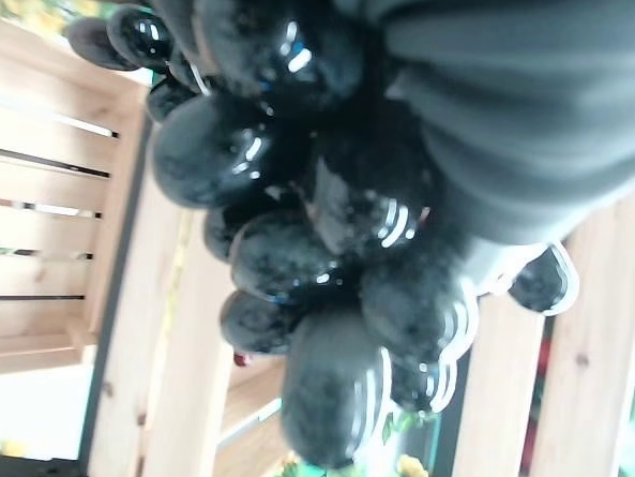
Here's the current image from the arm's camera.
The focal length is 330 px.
pixel <87, 301> depth estimate ... 625 millimetres
line length pixel <369, 147> to pixel <92, 190> ... 684 millimetres
further back: pixel <277, 162> or pixel <92, 190> ... pixel <92, 190>
pixel <408, 287> observed depth ... 64 millimetres
depth to pixel <334, 85> ... 63 millimetres
pixel <129, 121> observed depth ... 586 millimetres
lens-to-pixel <369, 147> distance ... 65 millimetres
